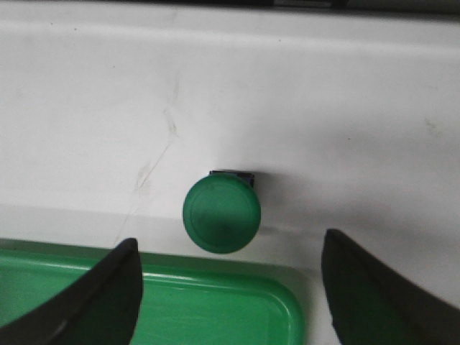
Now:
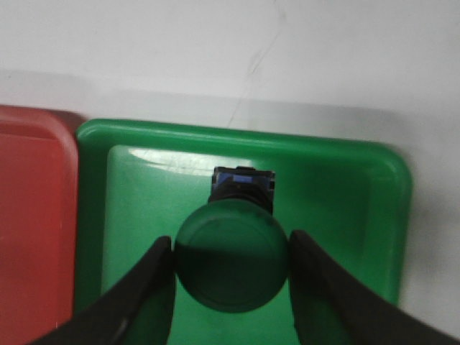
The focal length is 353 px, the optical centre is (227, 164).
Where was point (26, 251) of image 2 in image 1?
out of view
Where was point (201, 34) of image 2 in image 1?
[85, 145]
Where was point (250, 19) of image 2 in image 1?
[137, 130]
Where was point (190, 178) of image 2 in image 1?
hidden
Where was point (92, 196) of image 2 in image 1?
out of view
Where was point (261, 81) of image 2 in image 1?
[149, 196]
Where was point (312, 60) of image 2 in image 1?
[202, 174]
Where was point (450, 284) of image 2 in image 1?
out of view
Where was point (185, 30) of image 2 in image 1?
[67, 140]
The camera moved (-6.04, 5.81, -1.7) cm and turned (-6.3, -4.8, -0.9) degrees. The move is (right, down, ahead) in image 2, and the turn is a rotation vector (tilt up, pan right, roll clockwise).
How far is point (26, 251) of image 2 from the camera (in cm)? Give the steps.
In image 1: out of view, so can't triangulate
Depth by eye ≈ 31.6 cm
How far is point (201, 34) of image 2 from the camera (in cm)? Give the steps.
In image 1: (85, 145)
Lens distortion: small
Without the rotation = (85, 145) rotated by (6.3, 4.8, 0.9) degrees = (117, 105)
Parallax in x = 117 - 201 = -84 px
Pixels from centre = 117 - 227 = -110 px
Depth = (focal length × move right - pixels from centre × move ahead) / parallax = (353 × (-6.04) - (-110) × (-1.7)) / (-84) = (-2132.12 - 187) / (-84) = -2319.12 / (-84) = 27.6 cm
